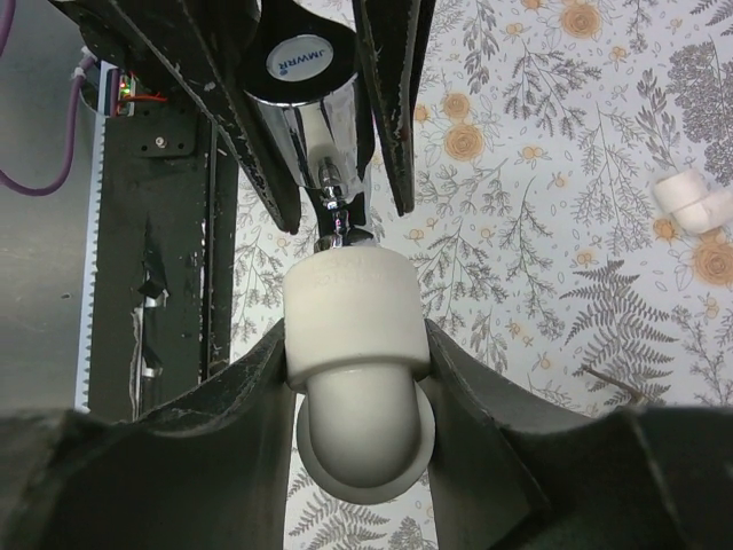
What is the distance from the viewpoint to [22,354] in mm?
451

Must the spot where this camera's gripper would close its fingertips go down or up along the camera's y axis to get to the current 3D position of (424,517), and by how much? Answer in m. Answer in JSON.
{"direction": "down", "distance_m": 0.201}

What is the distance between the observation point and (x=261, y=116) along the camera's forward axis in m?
0.11

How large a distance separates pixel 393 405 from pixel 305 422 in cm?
2.2

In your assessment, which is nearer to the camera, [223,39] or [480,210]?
[223,39]

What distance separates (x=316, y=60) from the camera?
102 mm

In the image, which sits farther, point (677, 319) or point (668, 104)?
point (668, 104)

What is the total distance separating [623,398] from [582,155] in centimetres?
23.5

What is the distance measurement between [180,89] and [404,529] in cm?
48.8

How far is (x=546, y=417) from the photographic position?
7.0 cm

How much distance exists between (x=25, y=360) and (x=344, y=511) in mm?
352

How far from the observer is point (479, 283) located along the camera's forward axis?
0.43 m

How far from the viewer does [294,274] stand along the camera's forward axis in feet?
0.37

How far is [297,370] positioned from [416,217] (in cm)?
35.7

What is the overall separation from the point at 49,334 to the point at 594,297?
1.774ft

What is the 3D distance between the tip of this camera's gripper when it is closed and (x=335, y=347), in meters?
0.05

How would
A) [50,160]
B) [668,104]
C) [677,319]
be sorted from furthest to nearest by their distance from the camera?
[50,160] → [668,104] → [677,319]

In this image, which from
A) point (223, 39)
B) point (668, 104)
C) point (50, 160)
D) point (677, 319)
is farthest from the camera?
point (50, 160)

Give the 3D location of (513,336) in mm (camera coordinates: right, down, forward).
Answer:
(141, 56, 422)

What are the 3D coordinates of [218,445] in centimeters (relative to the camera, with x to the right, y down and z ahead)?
(-2.1, 2.5, 6.5)

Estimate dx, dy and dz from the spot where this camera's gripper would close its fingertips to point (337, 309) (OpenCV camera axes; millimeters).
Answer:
(-4, -10, -45)

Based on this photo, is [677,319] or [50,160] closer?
[677,319]

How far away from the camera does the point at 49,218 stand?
0.47 m

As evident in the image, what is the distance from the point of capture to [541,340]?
420mm

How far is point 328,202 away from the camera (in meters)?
0.12

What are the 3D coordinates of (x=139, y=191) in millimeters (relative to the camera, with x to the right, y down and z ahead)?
(-236, -88, 466)

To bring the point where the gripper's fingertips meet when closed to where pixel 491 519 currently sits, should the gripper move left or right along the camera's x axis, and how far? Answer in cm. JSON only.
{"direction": "right", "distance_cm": 2.2}
